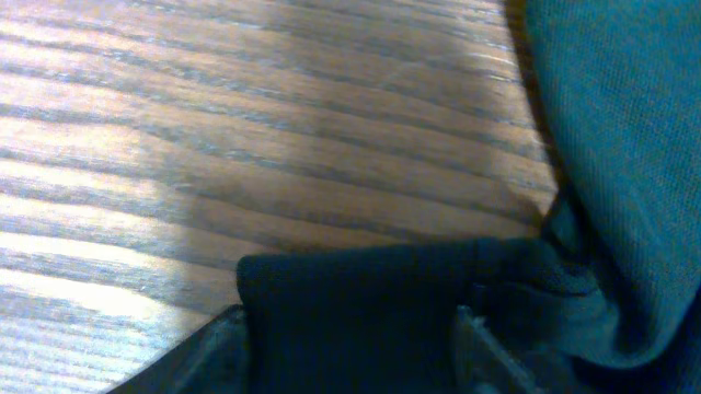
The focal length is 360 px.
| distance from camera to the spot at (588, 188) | 10 centimetres |
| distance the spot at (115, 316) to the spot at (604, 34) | 16 centimetres |
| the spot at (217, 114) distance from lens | 10 centimetres |
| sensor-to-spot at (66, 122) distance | 10 centimetres |
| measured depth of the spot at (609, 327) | 9 centimetres |
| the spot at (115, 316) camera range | 10 centimetres |
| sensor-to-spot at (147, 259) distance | 10 centimetres |
